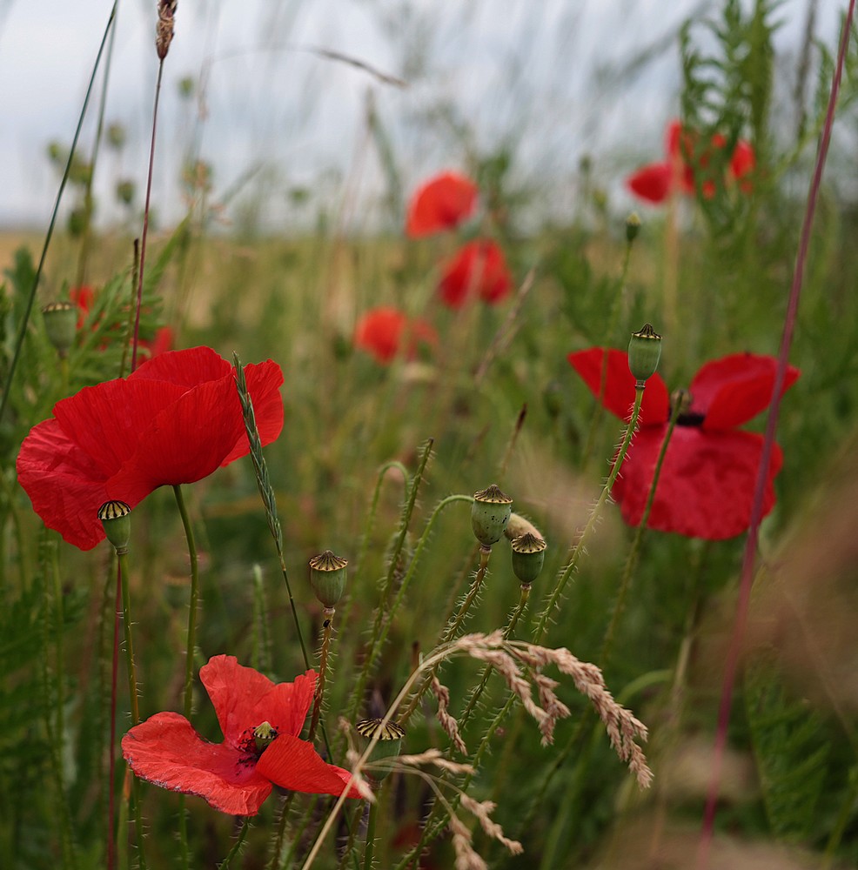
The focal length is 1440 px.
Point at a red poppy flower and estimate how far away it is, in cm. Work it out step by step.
Pixel: (141, 436)
Endpoints: (26, 491), (282, 373)
Size in the image = √((282 - 26)² + (491 - 373)²) = 282 px
Actual size ≈ 7.8 cm
Depth = focal length · actual size / size in the image = 1440 · 7.8 / 282 = 39.8 cm
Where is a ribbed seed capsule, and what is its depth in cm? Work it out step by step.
Pixel: (384, 743)
Endpoints: (375, 719), (388, 772)
Size in the image = √((388 - 375)² + (772 - 719)²) = 55 px
Actual size ≈ 1.4 cm
Depth = focal length · actual size / size in the image = 1440 · 1.4 / 55 = 36.7 cm
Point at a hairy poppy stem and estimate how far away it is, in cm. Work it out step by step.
Pixel: (635, 548)
Endpoints: (601, 668), (677, 402)
Size in the image = √((677 - 601)² + (668 - 402)²) = 277 px
Actual size ≈ 8.8 cm
Depth = focal length · actual size / size in the image = 1440 · 8.8 / 277 = 45.7 cm
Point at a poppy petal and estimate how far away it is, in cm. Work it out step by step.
Pixel: (696, 480)
Endpoints: (614, 484), (774, 477)
Size in the image = √((774 - 614)² + (484 - 477)²) = 160 px
Actual size ≈ 5.6 cm
Depth = focal length · actual size / size in the image = 1440 · 5.6 / 160 = 50.4 cm
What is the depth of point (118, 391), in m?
0.39
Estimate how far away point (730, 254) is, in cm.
66.7
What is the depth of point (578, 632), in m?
0.62
